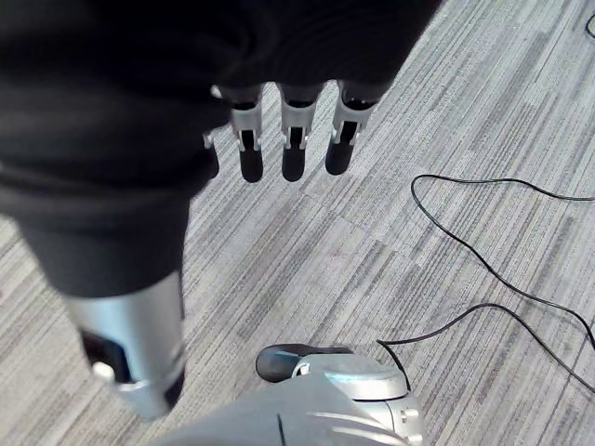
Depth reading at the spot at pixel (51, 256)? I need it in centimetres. 6.6 cm
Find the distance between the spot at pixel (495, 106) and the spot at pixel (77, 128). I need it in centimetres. 87.0 cm
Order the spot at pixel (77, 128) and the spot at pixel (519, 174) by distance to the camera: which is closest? the spot at pixel (77, 128)
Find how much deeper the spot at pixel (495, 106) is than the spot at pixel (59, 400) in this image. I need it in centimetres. 16.8 cm
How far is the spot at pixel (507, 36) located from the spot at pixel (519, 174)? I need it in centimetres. 39.0 cm
